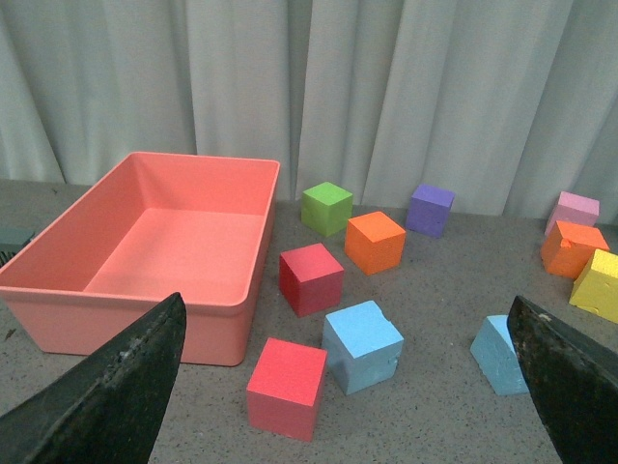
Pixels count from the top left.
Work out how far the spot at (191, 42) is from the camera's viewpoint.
Its depth is about 582 millimeters.
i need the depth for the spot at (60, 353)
That's 404 millimeters.
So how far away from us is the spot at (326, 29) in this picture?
Looks like 554 millimeters.
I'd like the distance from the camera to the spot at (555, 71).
Around 599 millimeters.
